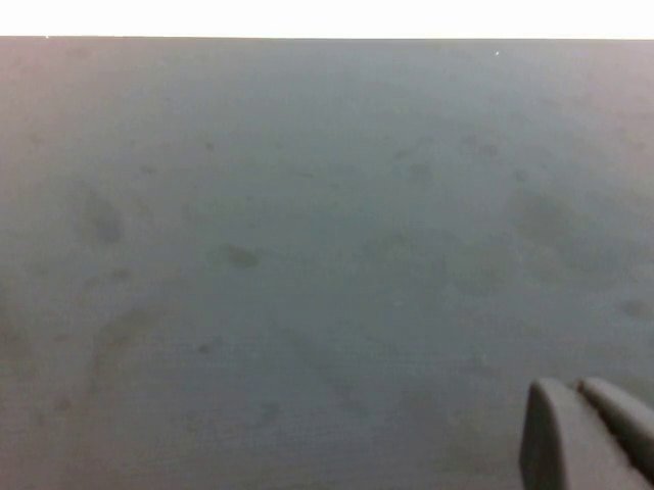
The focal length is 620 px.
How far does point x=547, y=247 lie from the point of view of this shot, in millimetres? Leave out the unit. 384
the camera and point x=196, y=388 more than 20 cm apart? Yes
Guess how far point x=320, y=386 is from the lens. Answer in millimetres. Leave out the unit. 296
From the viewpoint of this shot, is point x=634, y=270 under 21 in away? Yes
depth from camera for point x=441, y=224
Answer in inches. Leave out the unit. 15.5
